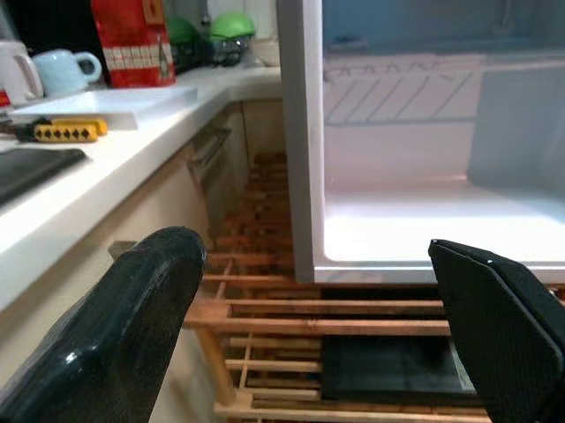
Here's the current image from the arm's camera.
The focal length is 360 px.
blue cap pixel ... can't see any blue cap
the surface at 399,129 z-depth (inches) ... 20.5
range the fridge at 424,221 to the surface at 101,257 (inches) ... 15.0
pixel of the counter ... 106,167
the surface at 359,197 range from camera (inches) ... 20.8
